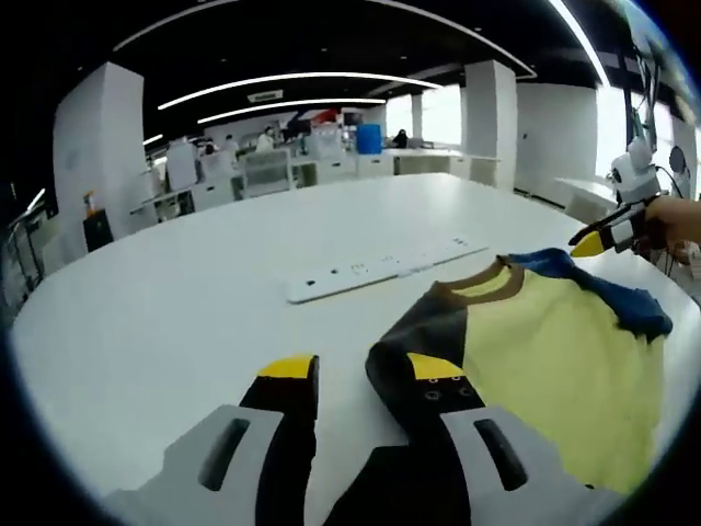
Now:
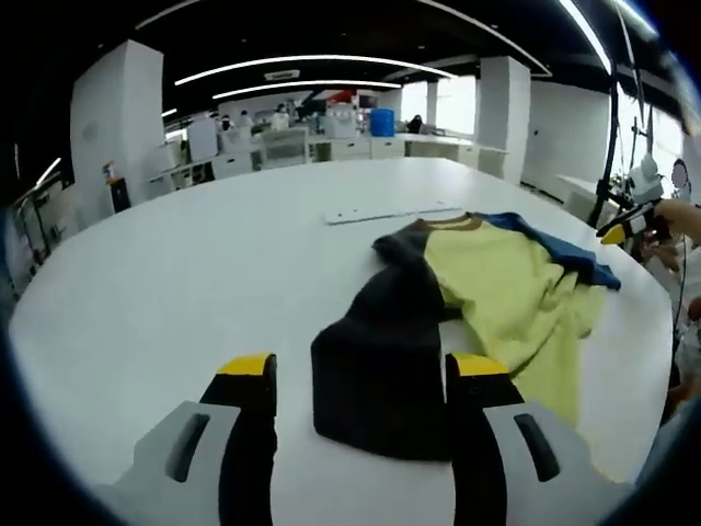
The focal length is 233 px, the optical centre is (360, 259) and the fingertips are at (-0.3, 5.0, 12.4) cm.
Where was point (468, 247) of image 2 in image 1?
[520, 331]
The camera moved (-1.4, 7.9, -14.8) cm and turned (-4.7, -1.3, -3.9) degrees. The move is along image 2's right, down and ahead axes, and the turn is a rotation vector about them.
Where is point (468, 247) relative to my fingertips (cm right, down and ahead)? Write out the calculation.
In image 1: (520, 331)
Lens distortion: too large to triangulate
Estimated depth ≈ 31.9 cm
Right of the camera ≈ 15.9 cm
Down from the camera ≈ -1.8 cm
From the fingertips = (right, down, depth) − fingertips = (15.9, -1.8, 31.9) − (-0.3, 5.0, 12.4) = (16.2, -6.8, 19.5) cm
If I closed now, would that point be between the fingertips? no
